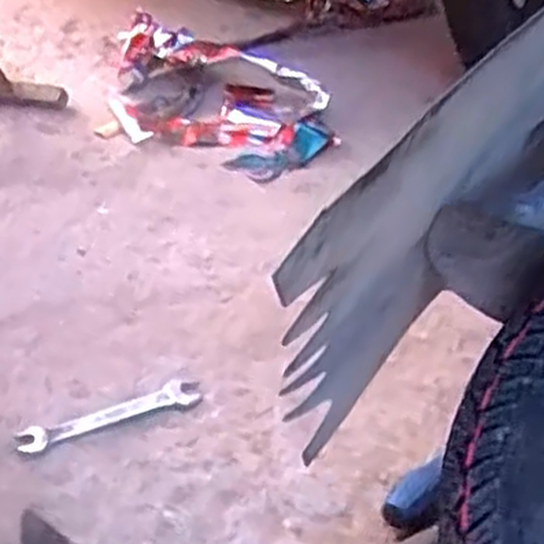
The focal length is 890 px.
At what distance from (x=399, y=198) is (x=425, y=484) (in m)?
0.32

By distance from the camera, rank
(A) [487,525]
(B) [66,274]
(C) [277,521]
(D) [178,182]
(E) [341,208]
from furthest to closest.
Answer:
(D) [178,182] → (B) [66,274] → (C) [277,521] → (A) [487,525] → (E) [341,208]

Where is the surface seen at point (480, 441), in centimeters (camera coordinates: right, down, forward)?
(8.8, 7.2, 38.6)

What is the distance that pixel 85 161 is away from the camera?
1.12 m

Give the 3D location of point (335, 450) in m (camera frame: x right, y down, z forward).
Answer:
(0.047, 0.137, 0.688)

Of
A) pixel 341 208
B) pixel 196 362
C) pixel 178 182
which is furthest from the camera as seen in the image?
pixel 178 182

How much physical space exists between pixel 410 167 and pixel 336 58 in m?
1.05

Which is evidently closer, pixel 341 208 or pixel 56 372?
pixel 341 208

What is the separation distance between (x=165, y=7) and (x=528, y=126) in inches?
57.38

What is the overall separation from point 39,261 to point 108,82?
49.0 centimetres

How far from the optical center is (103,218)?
99.2cm

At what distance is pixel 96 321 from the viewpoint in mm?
838

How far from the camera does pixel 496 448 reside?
38.2cm

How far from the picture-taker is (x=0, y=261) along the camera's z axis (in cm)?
92.6

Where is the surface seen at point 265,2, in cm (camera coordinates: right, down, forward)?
(-1.5, -49.1, 164.1)

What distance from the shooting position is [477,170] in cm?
43.1

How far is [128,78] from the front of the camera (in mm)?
1343

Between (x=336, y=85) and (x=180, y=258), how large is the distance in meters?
0.51

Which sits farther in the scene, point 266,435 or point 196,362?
point 196,362

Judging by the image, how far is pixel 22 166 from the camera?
111.5 cm

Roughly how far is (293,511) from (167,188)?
19.61 inches

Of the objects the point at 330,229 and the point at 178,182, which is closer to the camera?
the point at 330,229

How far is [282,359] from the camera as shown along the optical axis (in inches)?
30.51
